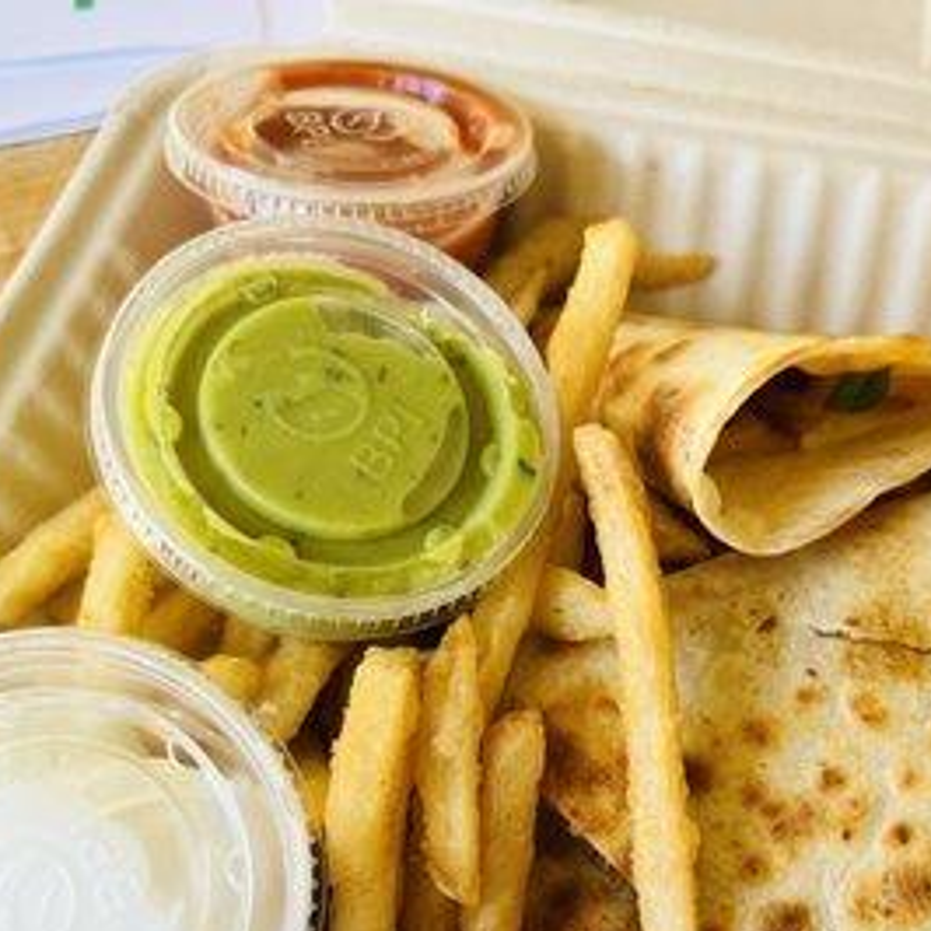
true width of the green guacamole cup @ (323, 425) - 7.0 cm.
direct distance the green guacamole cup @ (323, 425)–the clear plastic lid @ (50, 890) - 8.3 cm.
